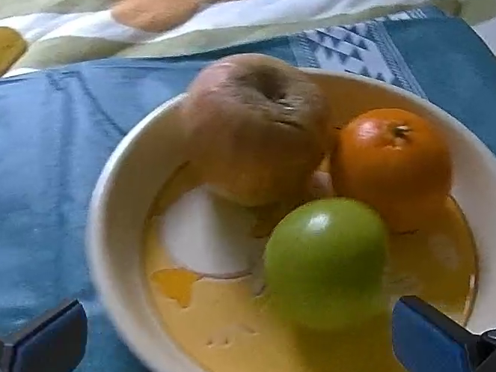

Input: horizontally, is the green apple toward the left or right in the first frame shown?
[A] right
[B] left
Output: A
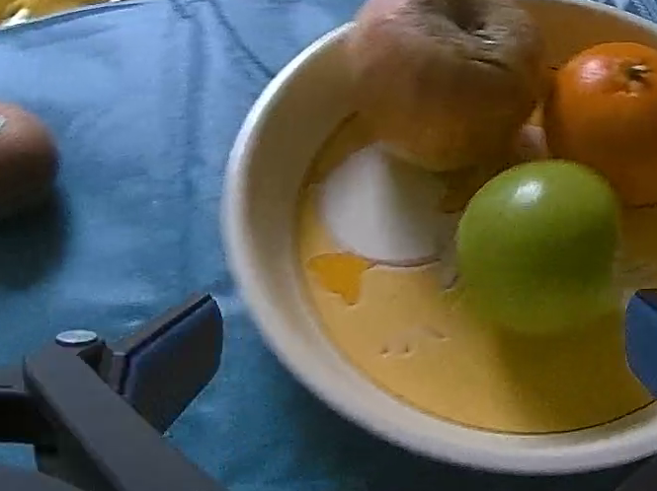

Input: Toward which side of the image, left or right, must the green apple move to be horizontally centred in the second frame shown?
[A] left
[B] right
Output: A
